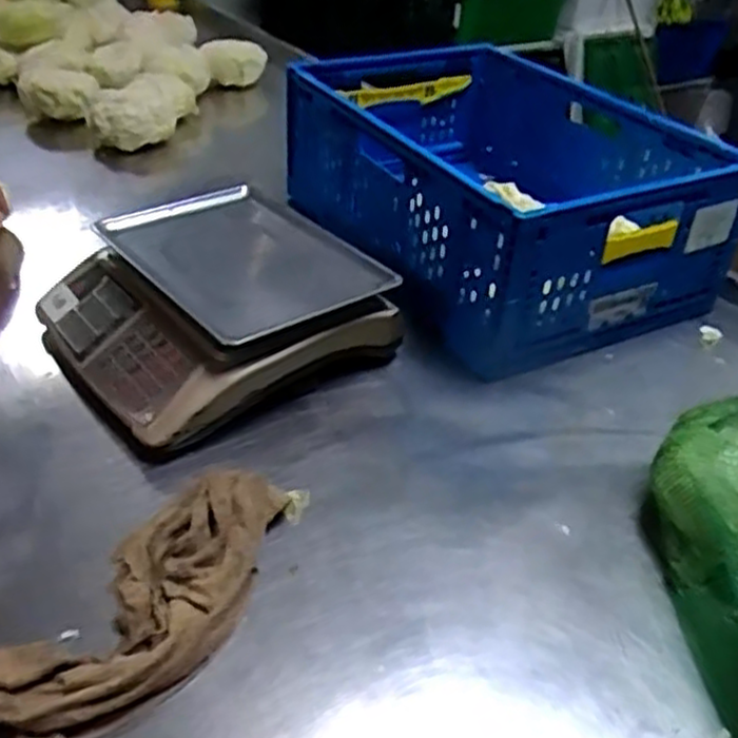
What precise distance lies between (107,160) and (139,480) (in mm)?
856

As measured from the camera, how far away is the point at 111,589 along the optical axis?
0.657m

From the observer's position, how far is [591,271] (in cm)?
93.9

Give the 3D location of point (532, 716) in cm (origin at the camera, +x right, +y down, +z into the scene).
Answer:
(12.6, 26.7, 59.7)

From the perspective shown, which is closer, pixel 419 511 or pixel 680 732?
pixel 680 732

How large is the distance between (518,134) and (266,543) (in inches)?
38.17

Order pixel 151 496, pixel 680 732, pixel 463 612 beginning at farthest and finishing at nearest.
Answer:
pixel 151 496 > pixel 463 612 > pixel 680 732

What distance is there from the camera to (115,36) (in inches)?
68.21

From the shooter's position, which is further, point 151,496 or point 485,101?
point 485,101

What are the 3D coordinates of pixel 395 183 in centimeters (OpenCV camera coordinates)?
(3.6, -25.1, 106.3)

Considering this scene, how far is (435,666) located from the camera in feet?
2.051

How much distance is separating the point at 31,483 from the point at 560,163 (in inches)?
39.72

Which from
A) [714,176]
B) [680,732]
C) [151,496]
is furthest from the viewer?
[714,176]

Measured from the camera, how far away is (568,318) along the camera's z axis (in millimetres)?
963

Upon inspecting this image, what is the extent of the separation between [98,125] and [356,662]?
1123mm

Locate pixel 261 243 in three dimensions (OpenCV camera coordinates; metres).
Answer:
(-0.132, -0.155, 0.961)

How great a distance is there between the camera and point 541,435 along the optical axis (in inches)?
34.21

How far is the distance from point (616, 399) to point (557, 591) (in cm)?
33.0

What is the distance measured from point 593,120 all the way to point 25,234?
956 millimetres

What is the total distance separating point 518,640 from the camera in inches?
25.62

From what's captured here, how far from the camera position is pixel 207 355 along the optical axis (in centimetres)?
81.4

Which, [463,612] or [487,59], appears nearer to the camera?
[463,612]

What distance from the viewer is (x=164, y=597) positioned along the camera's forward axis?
637 millimetres
